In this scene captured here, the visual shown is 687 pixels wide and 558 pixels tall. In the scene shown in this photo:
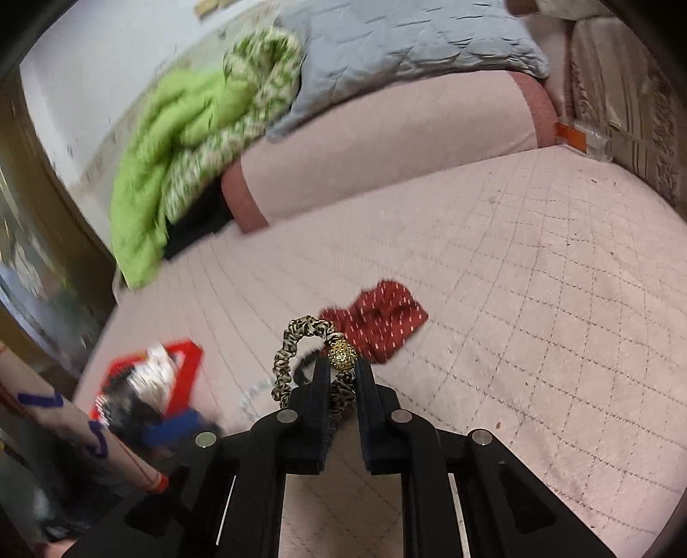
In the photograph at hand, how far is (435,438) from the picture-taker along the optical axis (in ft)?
0.215

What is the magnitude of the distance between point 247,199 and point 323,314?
1.359 ft

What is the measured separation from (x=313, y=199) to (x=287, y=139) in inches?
5.59

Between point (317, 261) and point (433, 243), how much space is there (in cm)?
15.8

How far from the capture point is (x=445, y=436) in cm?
7.0

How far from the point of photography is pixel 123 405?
21.4 centimetres

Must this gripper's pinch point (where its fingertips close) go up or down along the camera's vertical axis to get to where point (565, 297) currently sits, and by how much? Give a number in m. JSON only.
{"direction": "up", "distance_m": 0.036}

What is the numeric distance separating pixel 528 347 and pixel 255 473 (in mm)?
206

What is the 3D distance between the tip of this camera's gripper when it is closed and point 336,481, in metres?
0.103

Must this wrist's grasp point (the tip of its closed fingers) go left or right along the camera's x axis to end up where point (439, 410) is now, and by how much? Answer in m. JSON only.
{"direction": "right", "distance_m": 0.072}

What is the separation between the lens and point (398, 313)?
0.211 m

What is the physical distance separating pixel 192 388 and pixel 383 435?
0.291m

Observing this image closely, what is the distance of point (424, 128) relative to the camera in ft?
1.330

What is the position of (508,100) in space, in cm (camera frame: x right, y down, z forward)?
(33.9, -39.4, 33.4)

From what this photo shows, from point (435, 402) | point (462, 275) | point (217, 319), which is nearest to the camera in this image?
point (435, 402)

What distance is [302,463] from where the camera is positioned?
0.216 feet

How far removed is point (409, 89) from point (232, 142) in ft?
1.270

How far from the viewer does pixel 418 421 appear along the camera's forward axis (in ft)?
0.243

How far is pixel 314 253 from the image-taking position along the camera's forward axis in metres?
0.380

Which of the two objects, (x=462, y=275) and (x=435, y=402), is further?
(x=462, y=275)

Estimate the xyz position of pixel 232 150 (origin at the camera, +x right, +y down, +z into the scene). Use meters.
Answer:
(-0.235, -0.324, 0.486)

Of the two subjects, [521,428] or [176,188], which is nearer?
[521,428]

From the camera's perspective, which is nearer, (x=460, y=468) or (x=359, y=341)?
(x=460, y=468)

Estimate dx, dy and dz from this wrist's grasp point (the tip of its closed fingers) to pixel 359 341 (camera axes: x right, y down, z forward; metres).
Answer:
(0.015, -0.001, 0.077)

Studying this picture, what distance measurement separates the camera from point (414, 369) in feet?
0.663

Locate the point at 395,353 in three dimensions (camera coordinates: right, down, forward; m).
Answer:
(0.049, 0.049, 0.220)

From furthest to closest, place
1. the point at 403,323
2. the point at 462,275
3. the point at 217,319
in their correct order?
the point at 217,319 > the point at 462,275 > the point at 403,323
